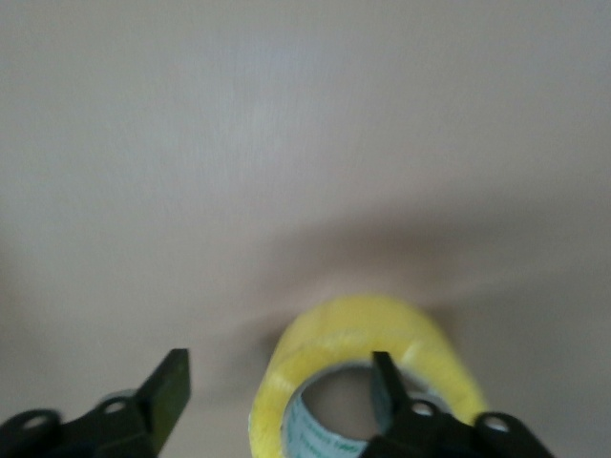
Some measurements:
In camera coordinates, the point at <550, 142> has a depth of 19 cm.
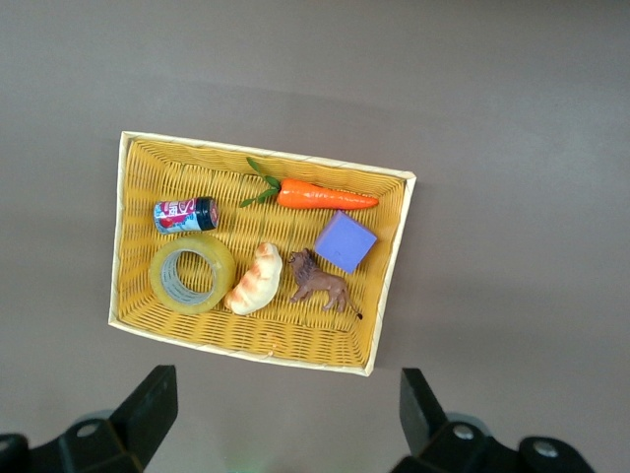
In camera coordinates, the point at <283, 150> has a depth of 56 cm.
